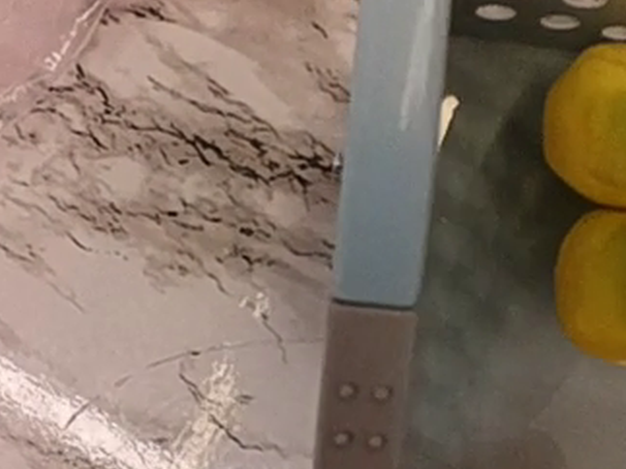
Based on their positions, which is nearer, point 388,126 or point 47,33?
point 388,126

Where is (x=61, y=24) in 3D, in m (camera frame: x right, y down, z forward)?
(-0.066, -0.057, 0.163)

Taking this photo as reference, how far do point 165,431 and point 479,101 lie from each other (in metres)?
0.116

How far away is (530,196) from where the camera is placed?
16.1cm

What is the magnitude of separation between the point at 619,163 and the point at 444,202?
7.3 cm

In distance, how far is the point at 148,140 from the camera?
0.164 metres

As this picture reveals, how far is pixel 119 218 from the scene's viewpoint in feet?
0.543

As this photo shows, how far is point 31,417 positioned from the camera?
0.555 ft

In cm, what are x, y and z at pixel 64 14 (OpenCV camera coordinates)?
(-6.5, -5.9, 16.3)

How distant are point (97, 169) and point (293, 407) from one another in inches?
3.11

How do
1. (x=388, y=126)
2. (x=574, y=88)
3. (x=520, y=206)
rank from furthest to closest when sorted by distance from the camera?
(x=520, y=206) > (x=574, y=88) > (x=388, y=126)

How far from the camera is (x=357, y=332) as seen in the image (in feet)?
0.265

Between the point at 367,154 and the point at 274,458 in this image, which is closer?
the point at 367,154

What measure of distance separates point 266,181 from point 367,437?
0.304 feet

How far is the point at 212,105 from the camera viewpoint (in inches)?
6.43

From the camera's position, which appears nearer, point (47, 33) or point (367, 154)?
point (367, 154)

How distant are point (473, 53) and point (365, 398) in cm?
10.7

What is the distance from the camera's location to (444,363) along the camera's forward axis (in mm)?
162

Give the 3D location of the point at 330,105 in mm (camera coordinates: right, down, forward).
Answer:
(4, -32, 163)

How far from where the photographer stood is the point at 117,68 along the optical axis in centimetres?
16.4

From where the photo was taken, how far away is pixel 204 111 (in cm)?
16.4

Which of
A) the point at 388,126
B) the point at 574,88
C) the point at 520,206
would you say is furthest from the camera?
the point at 520,206

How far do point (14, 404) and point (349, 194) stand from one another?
13.6 centimetres
